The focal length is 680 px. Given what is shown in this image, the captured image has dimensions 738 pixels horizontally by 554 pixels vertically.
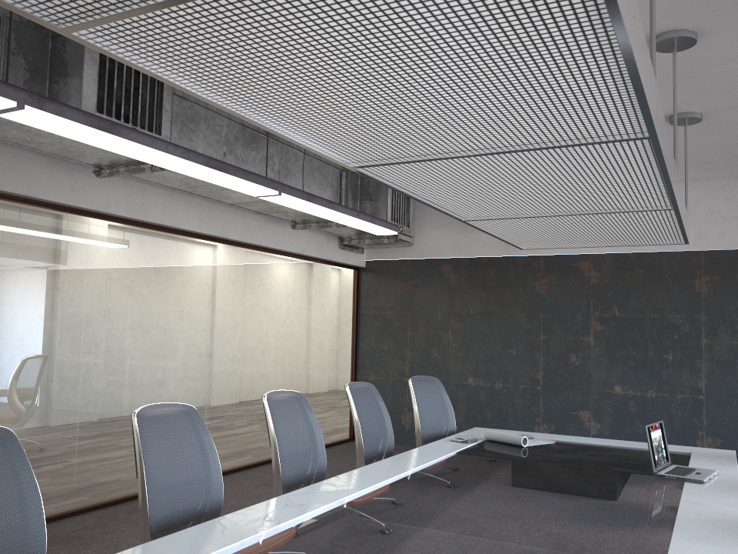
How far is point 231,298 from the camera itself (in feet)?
23.6

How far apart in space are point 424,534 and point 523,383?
20.4 feet

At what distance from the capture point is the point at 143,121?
4269 mm

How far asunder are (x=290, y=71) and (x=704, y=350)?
23.0ft

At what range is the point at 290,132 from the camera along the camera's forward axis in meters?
2.78

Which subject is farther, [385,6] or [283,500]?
[283,500]

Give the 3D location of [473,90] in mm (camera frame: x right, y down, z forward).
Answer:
(343, -614, 2256)

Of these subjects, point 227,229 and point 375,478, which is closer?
point 375,478

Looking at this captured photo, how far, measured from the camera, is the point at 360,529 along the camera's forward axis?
264 cm

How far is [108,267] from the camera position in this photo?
5.74 meters

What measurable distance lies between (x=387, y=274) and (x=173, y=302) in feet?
12.4

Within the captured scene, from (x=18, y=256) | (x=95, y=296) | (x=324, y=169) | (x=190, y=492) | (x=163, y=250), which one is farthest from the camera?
(x=324, y=169)

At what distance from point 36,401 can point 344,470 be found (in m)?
3.46

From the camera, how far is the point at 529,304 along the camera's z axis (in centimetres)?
861

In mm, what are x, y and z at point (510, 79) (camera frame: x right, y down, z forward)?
(443, -620, 2154)

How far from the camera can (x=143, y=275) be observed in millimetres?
6094

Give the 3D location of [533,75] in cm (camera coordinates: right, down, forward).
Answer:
(51, -62, 212)

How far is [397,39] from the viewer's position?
188 cm

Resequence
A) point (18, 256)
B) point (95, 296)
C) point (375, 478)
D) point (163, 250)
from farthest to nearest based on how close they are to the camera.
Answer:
point (163, 250), point (95, 296), point (18, 256), point (375, 478)

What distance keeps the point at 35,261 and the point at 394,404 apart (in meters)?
5.42

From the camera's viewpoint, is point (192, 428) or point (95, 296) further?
point (95, 296)

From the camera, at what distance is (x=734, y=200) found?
7674 mm

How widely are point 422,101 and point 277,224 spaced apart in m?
5.54
